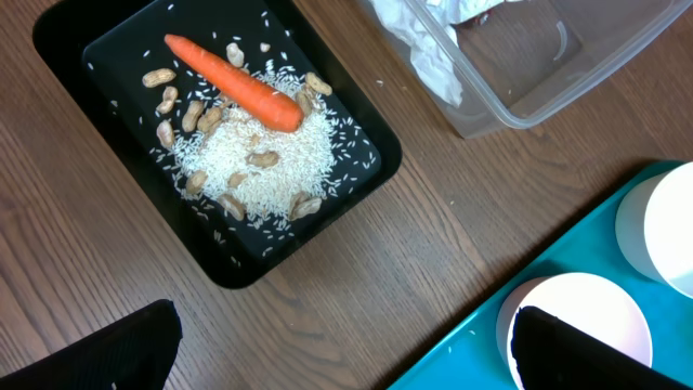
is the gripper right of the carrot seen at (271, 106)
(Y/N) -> Y
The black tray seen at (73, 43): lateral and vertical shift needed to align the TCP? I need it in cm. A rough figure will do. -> 24 left, then 6 up
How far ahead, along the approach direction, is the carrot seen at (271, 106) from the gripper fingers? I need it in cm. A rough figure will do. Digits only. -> 22
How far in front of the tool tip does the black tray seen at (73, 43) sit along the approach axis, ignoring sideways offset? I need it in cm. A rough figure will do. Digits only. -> 26
